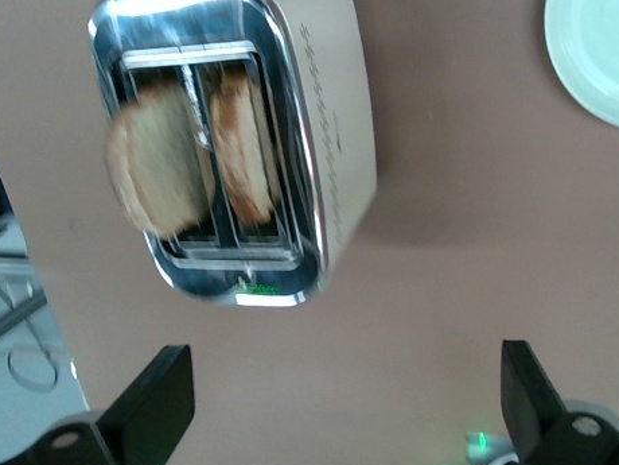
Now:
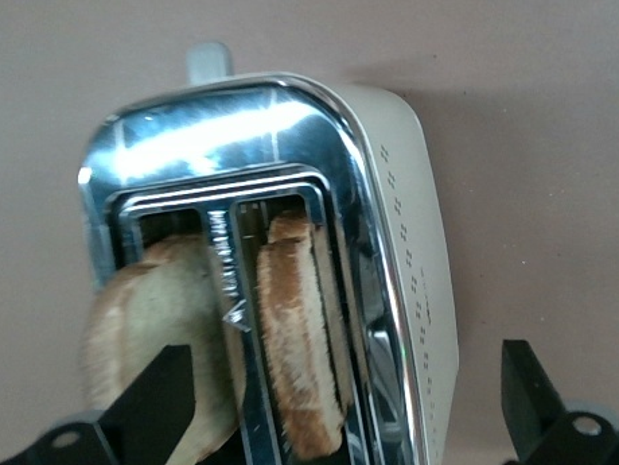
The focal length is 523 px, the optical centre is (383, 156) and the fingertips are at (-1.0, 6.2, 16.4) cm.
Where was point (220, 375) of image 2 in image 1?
[196, 180]
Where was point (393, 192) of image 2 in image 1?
[310, 60]
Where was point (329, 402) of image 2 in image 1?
[261, 194]
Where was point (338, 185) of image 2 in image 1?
[267, 57]
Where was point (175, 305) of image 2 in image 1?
[163, 131]
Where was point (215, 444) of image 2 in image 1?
[196, 221]
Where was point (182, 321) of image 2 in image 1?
[168, 142]
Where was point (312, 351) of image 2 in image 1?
[246, 161]
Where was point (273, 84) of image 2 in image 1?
out of view
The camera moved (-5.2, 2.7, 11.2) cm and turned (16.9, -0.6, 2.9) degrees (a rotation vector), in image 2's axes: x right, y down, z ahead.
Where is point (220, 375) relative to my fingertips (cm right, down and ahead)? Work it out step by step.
Same point in image 1: (196, 180)
Lens distortion: small, but there's too little parallax to triangulate reliably
Estimated depth ≈ 25.0 cm
Right of the camera = (x − centre x) × depth / focal length = (220 − 383) × 25.0 / 523 = -7.8 cm
Down from the camera = (y − centre y) × depth / focal length = (375 − 156) × 25.0 / 523 = 10.5 cm
From the fingertips = (right, down, depth) − fingertips = (-7.8, 10.5, 25.0) − (-1.0, 6.2, 16.4) = (-6.8, 4.3, 8.6) cm
Would closing now pinch that exact spot? no
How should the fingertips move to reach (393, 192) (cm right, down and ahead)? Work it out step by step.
Same point in image 1: (310, 60)
Lens distortion: small
Without the rotation = (310, 60) rotated by (-16.9, 0.6, -2.9) degrees = (315, 219)
Parallax in x = 315 − 393 = -78 px
Pixels from centre = 315 − 383 = -68 px
Depth = (focal length × move right − pixels from centre × move ahead) / parallax = (523 × (-5.2) − (-68) × 11.2) / (-78) = (-2719.6 − (-761.6)) / (-78) = -1958 / (-78) = 25.1 cm
Right of the camera = (x − centre x) × depth / focal length = (393 − 383) × 25.1 / 523 = 0.5 cm
Down from the camera = (y − centre y) × depth / focal length = (192 − 156) × 25.1 / 523 = 1.7 cm
From the fingertips = (right, down, depth) − fingertips = (0.5, 1.7, 25.1) − (-1.0, 6.2, 16.4) = (1.5, -4.5, 8.7) cm
Would closing now pinch that exact spot? no
